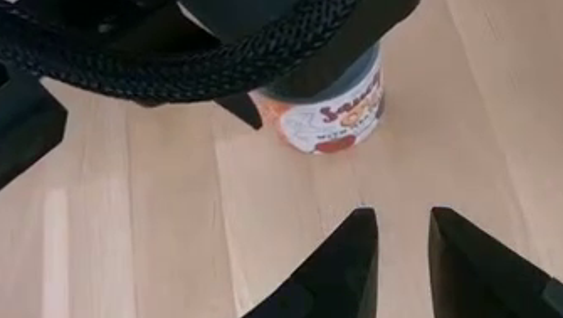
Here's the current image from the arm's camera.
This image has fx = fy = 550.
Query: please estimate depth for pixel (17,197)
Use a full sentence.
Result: Measured from the camera, pixel (17,197) is 304 millimeters away.
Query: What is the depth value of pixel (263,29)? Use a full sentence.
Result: In this image, the depth of pixel (263,29) is roughly 105 millimeters.
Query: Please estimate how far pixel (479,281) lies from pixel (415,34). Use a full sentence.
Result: Measured in 3D, the distance from pixel (479,281) to pixel (415,34) is 237 millimeters.
